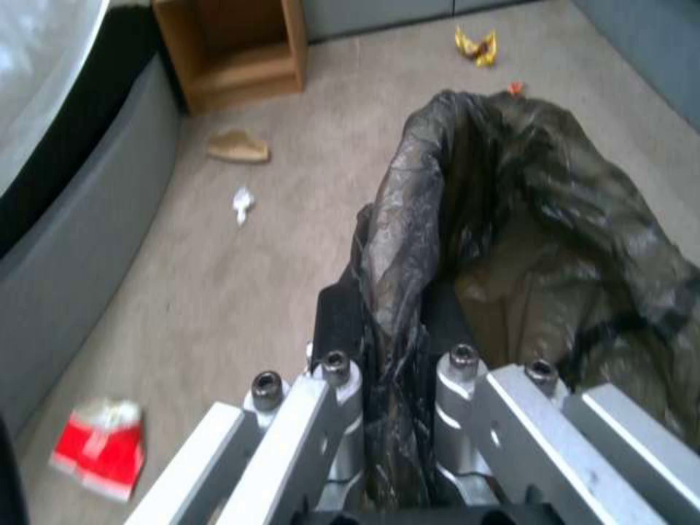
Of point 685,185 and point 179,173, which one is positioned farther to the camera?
point 179,173

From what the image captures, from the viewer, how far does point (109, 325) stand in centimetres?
72.1

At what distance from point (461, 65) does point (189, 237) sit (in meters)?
0.872

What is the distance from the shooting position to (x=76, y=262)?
666mm

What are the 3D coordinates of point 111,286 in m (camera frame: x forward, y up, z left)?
(0.745, -0.030, 0.498)

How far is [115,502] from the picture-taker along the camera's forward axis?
1.741 feet

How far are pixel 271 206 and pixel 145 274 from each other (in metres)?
0.301

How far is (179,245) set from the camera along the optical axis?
0.831m

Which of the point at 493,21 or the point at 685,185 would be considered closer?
the point at 685,185

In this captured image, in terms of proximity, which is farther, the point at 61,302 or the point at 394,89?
the point at 394,89

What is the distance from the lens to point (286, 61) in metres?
1.153

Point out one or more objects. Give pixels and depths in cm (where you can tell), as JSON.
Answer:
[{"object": "trash bin", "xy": [554, 219]}, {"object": "red packet", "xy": [98, 445], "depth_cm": 56.3}]

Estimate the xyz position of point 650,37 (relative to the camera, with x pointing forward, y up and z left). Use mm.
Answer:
(862, 422, -737)

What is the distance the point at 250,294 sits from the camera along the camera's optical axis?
0.720 meters

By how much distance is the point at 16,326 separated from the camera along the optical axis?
1.886 ft

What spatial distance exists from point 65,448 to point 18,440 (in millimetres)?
119

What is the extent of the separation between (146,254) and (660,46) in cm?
126.2

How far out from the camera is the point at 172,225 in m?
0.871
